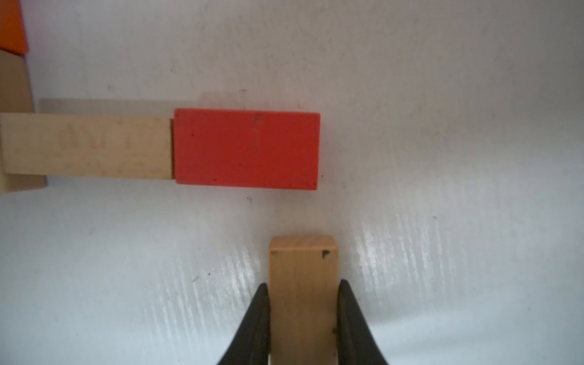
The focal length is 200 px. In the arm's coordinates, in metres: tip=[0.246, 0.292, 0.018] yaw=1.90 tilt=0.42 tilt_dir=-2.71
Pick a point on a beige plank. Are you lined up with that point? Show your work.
Beige plank: pixel (303, 286)
Spot straight below the gripper: (296, 296)
Offset right in the picture ≈ 0.003 m
Offset up in the picture ≈ 0.009 m
Picture right, in the arm's axes = (cos(yaw), sin(yaw)) = (cos(1.90), sin(1.90)) = (-0.323, 0.946)
Picture up, in the arm's axes = (-sin(yaw), cos(yaw)) = (-0.946, -0.323)
Move = offset right × picture right + offset up × picture up = 0.003 × (-0.323, 0.946) + 0.009 × (-0.946, -0.323) = (-0.009, 0.000) m
Goal = tip + move = (0.246, 0.292) + (-0.009, 0.000) = (0.237, 0.292) m
Distance to move = √((-0.009)² + 0.000²) = 0.009 m
Lined up (within 0.02 m)? 0.009 < 0.02, so yes
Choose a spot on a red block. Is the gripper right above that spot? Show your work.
Red block: pixel (234, 147)
Spot straight below the gripper: (296, 296)
Offset right in the picture ≈ -0.027 m
Offset up in the picture ≈ 0.064 m
Picture right, in the arm's axes = (cos(yaw), sin(yaw)) = (cos(1.90), sin(1.90)) = (-0.323, 0.946)
Picture up, in the arm's axes = (-sin(yaw), cos(yaw)) = (-0.946, -0.323)
Move = offset right × picture right + offset up × picture up = -0.027 × (-0.323, 0.946) + 0.064 × (-0.946, -0.323) = (-0.052, -0.046) m
Goal = tip + move = (0.246, 0.292) + (-0.052, -0.046) = (0.194, 0.246) m
Distance to move = √((-0.052)² + (-0.046)²) = 0.069 m
Lined up (within 0.02 m)? 0.069 ≥ 0.02, so no
